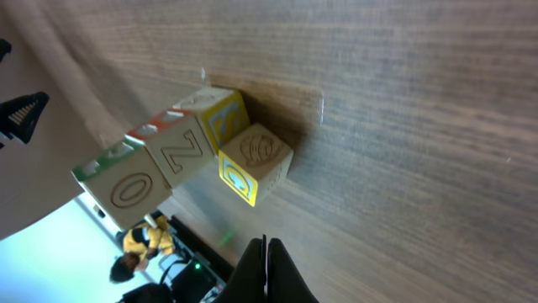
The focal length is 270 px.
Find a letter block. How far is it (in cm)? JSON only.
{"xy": [255, 156], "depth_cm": 14.6}
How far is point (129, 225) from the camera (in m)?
0.13
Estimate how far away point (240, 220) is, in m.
0.29
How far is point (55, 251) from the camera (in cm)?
191.0
